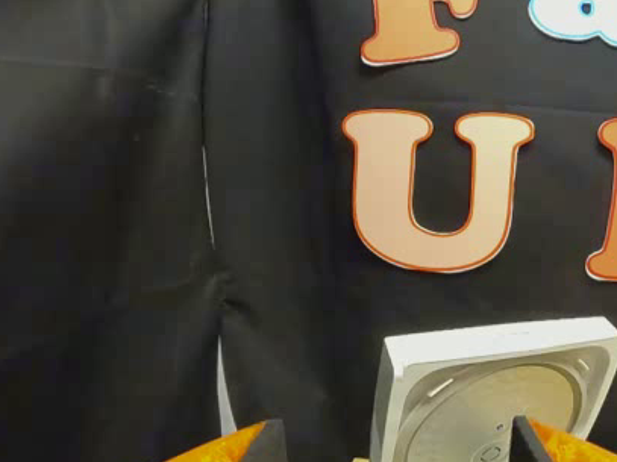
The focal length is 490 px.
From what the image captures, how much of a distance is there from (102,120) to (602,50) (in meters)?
0.83

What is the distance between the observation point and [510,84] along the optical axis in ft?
2.40

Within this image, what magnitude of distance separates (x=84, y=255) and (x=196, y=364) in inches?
14.14

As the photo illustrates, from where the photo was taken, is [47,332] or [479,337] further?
[47,332]

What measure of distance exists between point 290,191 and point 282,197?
20mm

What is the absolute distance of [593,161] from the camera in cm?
68.9

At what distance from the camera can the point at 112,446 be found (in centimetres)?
65.3

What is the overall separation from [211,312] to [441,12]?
2.557 feet

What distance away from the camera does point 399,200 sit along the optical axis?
83.8cm

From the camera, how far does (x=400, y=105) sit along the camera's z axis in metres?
0.81

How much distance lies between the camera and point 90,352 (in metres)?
0.64

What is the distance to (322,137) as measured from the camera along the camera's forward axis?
35.49 inches

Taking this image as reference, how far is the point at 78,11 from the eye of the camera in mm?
598

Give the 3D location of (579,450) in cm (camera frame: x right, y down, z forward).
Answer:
(7.2, 7.1, 10.6)

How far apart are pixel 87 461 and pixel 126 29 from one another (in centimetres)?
76.0

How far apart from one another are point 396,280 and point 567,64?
1.771ft

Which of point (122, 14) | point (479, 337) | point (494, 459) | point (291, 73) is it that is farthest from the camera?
point (291, 73)

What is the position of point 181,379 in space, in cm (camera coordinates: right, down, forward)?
(-24.1, 30.3, 83.1)

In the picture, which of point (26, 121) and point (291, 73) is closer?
point (26, 121)

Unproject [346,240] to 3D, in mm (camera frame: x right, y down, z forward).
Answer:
(71, 20, 911)

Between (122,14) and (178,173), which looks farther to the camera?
(178,173)

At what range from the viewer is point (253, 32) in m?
0.89

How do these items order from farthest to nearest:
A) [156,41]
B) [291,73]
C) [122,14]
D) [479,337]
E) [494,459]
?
[291,73]
[156,41]
[122,14]
[494,459]
[479,337]
